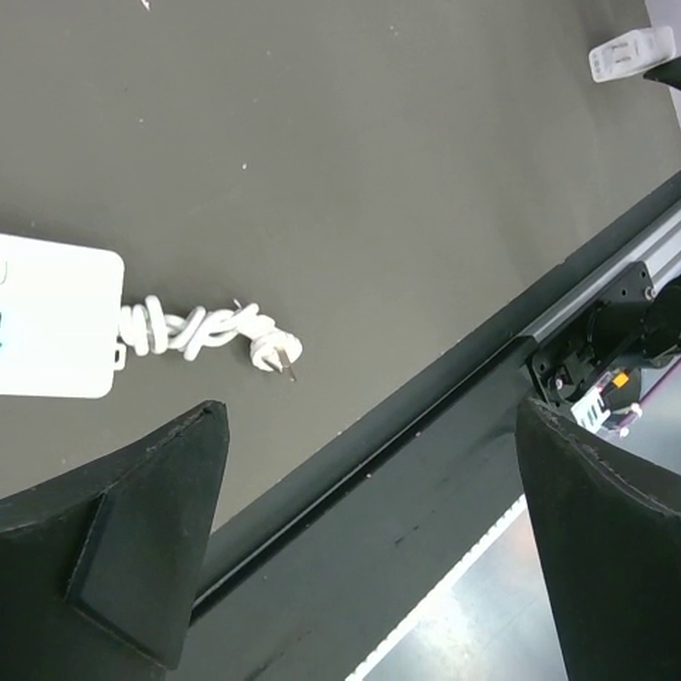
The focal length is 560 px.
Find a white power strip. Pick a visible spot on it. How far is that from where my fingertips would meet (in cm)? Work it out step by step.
Where the fingertips would meet: at (369, 413), depth ≈ 14.9 cm
White power strip: at (4, 327), depth ≈ 26.9 cm
Forward = object depth − fingertip depth = 26.9 − 14.9 = 12.0 cm
Right of the fingertips ≈ -17.8 cm
Down from the fingertips ≈ -2.6 cm
Straight-line distance = √(forward² + right² + down²) = √(12.0² + (-17.8)² + (-2.6)²) = 21.6 cm
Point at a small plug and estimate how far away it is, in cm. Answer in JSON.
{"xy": [281, 353], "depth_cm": 35.6}
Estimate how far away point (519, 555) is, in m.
0.50
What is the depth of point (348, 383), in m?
0.41
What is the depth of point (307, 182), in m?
0.39
